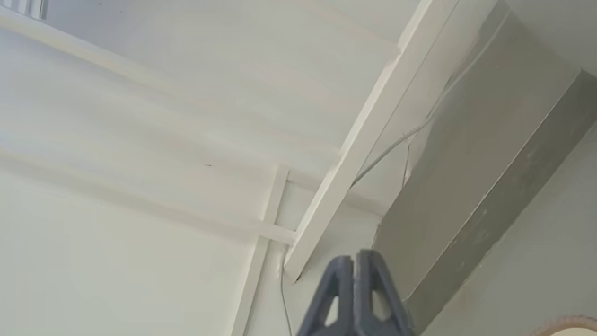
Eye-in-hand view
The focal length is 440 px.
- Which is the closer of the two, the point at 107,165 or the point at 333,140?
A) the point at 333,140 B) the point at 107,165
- B
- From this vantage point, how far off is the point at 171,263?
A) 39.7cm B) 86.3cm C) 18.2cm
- B
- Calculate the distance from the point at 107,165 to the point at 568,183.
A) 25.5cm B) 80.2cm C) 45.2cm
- B
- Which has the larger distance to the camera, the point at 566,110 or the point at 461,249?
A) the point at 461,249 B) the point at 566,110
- A
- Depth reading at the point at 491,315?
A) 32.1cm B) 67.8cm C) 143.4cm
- B
